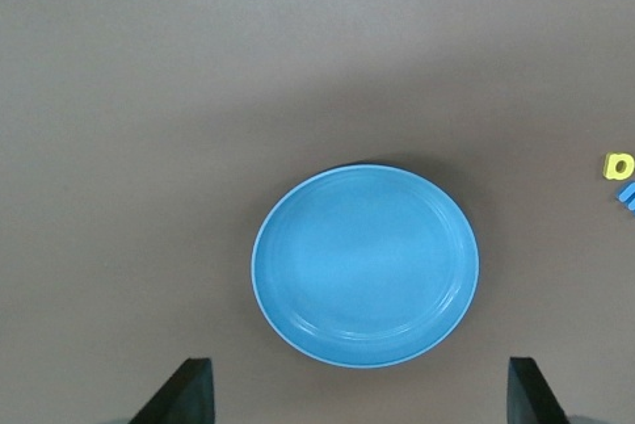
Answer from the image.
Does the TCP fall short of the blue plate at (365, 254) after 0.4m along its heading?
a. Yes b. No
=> b
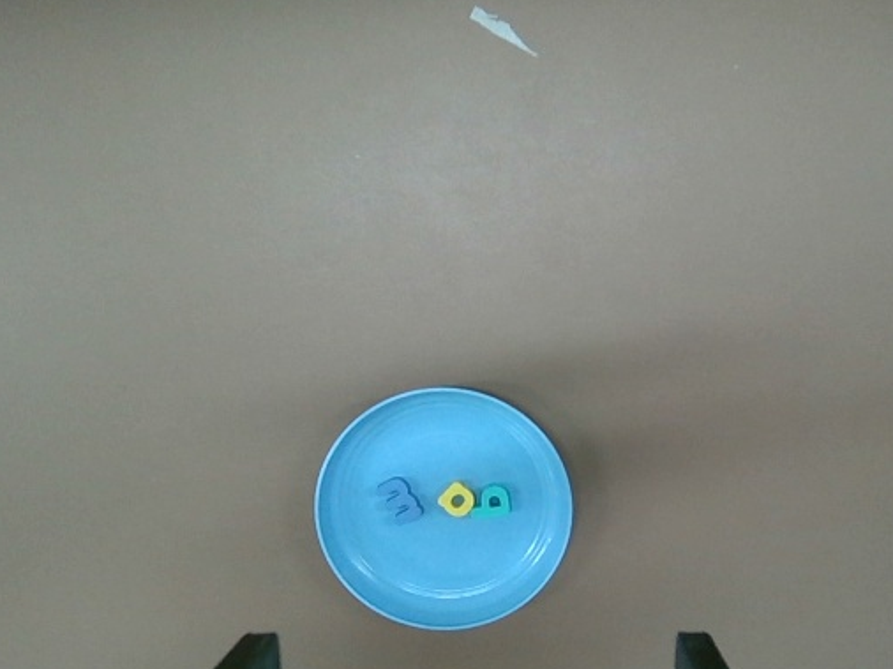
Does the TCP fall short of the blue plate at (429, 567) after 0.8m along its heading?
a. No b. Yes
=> a
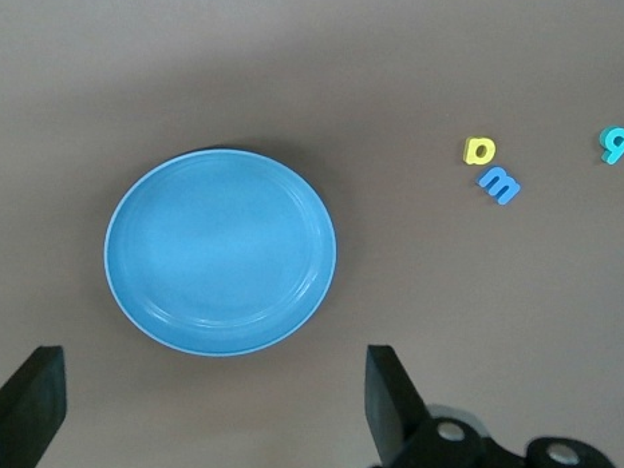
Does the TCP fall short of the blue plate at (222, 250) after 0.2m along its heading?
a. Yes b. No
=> a
